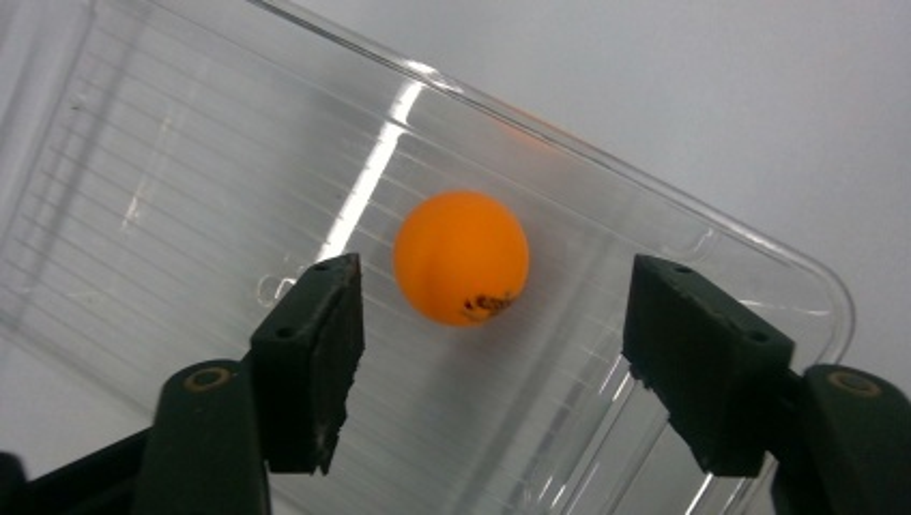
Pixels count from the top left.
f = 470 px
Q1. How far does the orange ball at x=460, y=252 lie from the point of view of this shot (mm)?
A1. About 127 mm from the camera.

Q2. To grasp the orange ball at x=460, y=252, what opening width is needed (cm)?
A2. It measures about 4 cm.

